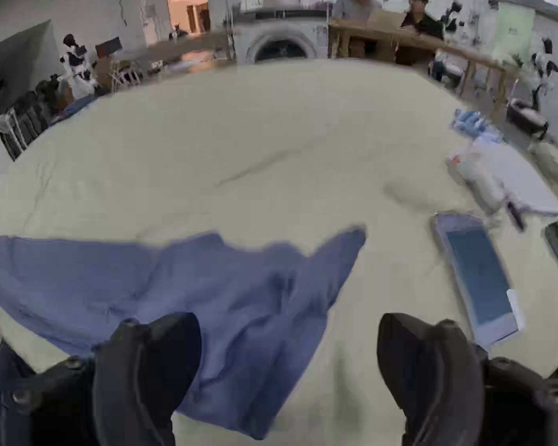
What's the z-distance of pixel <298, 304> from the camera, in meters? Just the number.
0.179
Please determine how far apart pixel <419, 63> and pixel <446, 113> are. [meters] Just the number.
1.843
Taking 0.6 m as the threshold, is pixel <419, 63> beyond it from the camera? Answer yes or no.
yes
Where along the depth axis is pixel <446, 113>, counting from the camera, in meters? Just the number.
0.444
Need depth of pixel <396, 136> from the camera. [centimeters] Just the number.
34.9
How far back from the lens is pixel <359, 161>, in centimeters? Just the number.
30.1
